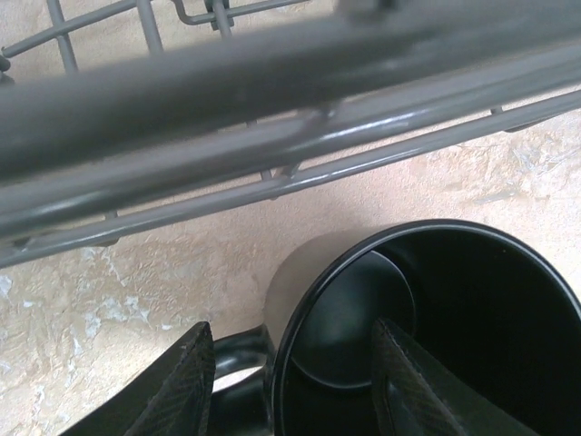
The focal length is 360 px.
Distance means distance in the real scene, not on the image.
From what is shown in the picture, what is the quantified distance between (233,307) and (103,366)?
66 millimetres

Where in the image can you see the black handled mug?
(473, 301)

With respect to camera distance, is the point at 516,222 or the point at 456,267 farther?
the point at 516,222

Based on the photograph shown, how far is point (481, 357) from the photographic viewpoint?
0.127 meters

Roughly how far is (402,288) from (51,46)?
21.2 cm

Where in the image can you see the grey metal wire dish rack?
[271,118]

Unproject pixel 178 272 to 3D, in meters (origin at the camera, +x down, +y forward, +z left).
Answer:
(0.028, 0.171, 0.052)

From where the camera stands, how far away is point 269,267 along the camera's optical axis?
0.175 m

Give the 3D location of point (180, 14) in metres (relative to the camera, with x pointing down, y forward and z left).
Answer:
(-0.101, 0.176, 0.053)

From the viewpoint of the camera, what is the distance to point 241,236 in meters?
0.175

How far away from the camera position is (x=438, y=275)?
0.152 m

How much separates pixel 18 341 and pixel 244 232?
11.5cm

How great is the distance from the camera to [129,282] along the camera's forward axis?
0.168m

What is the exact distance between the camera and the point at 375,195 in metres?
0.183

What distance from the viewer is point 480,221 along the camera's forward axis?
0.186 m

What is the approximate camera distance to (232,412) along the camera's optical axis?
0.106 m

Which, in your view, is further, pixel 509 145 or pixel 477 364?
pixel 509 145

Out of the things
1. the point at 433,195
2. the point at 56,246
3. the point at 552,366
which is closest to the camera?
the point at 56,246

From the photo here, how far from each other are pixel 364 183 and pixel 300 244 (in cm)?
4.6
